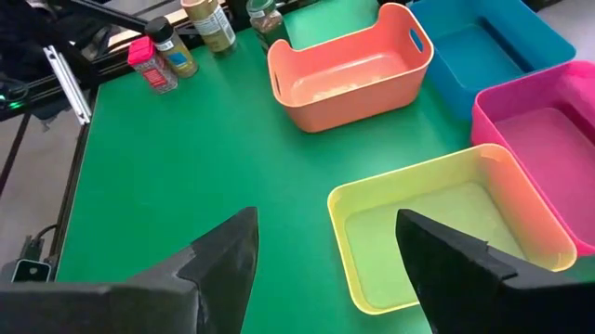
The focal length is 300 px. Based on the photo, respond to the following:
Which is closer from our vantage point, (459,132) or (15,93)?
(459,132)

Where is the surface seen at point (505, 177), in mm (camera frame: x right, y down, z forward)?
(206, 9, 303)

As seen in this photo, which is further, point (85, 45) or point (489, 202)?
point (85, 45)

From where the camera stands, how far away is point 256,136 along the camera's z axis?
0.471 metres

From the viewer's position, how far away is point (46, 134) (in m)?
2.052

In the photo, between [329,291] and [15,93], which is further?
[15,93]

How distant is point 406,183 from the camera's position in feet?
1.089

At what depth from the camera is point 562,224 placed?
25.0cm

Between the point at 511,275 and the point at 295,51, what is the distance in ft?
1.485

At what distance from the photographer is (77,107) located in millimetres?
594

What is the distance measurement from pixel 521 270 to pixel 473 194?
0.318 metres

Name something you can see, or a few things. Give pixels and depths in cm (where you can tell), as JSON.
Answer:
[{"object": "pink tub", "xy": [548, 139], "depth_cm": 35.4}, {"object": "yellow plastic tub", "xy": [447, 220]}, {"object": "blue tub", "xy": [492, 46], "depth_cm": 44.4}]

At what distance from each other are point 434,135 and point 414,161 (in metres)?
0.048

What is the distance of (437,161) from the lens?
0.309 m

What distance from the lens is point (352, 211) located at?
1.182 feet

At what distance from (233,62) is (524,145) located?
489 mm

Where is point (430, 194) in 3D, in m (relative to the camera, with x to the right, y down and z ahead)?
(0.152, 0.030, 0.354)

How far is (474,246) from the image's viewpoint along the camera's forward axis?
2.91 inches
